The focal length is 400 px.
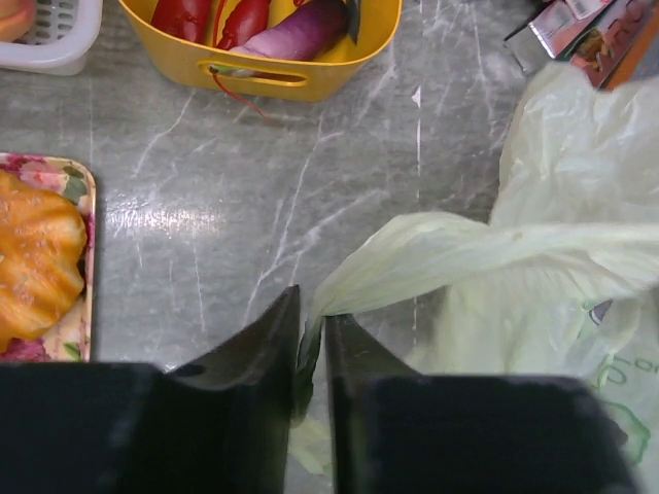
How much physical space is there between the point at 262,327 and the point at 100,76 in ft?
1.16

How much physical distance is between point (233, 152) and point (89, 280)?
0.546 feet

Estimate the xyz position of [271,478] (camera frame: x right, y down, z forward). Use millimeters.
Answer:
(-12, 50, 87)

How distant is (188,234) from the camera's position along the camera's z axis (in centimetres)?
36.6

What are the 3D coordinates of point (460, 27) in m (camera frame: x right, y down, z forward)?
(0.150, -0.251, 0.451)

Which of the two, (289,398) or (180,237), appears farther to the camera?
(180,237)

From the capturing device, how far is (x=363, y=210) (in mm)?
412

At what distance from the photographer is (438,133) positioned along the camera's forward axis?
0.44 metres

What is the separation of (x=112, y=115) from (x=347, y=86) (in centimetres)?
22.4

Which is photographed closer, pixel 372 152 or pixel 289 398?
pixel 289 398

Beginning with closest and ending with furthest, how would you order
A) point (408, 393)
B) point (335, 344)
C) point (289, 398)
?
point (408, 393) → point (335, 344) → point (289, 398)

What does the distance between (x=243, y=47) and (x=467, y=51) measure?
0.27m

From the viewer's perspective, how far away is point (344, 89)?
0.41m

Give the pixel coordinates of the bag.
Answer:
(463, 247)

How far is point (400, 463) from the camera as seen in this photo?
0.03 meters

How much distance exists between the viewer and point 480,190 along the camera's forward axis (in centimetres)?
45.0

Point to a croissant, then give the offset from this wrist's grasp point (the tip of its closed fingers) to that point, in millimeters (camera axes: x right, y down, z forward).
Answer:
(36, 257), offset (-210, -12, 145)

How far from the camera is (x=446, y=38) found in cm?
44.5

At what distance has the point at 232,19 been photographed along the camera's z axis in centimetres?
34.4
